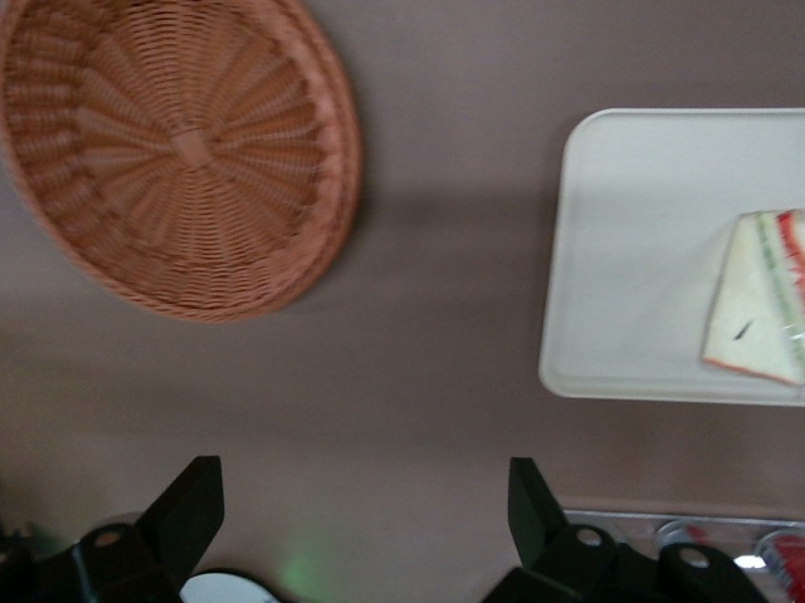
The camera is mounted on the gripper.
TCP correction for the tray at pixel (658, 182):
Right: 22.5 cm and up: 11.5 cm.
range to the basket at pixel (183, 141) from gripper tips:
36.6 cm.
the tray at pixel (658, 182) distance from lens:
40.7 cm.
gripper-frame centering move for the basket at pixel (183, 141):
Left: 17.7 cm and up: 15.1 cm.
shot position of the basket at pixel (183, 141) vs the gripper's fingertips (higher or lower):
Higher.
